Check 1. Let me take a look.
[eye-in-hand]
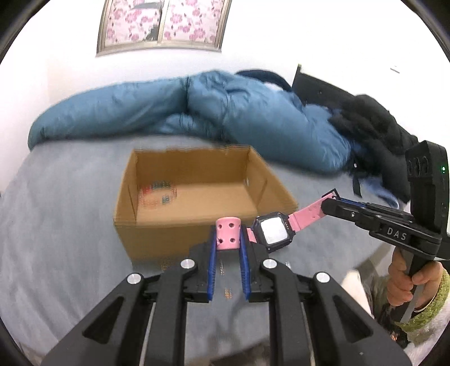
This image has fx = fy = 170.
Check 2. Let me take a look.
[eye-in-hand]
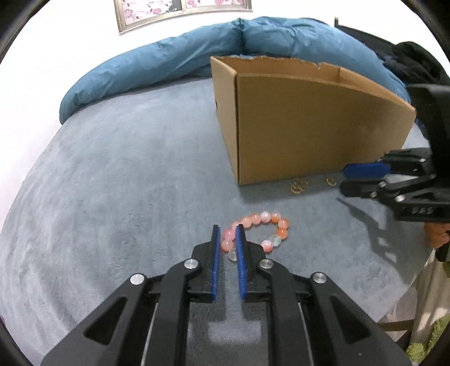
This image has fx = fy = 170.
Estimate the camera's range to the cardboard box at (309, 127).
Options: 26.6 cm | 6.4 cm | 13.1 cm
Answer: 13.1 cm
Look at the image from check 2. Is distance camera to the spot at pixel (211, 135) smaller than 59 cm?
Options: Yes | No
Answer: Yes
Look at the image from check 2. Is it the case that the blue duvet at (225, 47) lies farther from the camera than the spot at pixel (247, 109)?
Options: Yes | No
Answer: Yes
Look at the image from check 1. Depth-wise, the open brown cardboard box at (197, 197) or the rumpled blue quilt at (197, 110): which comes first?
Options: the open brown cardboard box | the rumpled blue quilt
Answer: the open brown cardboard box
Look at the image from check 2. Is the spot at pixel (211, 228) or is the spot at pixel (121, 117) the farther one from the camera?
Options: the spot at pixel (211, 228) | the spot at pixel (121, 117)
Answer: the spot at pixel (121, 117)
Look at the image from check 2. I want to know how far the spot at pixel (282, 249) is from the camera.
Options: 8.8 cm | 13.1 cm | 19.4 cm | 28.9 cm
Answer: 13.1 cm
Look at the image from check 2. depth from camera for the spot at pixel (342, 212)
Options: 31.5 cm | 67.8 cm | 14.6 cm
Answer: 14.6 cm
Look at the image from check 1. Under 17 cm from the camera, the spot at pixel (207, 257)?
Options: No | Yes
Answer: Yes
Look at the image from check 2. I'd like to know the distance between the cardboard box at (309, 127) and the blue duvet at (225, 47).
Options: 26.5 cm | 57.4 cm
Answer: 57.4 cm
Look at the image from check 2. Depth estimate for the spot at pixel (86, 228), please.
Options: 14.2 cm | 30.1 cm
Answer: 14.2 cm
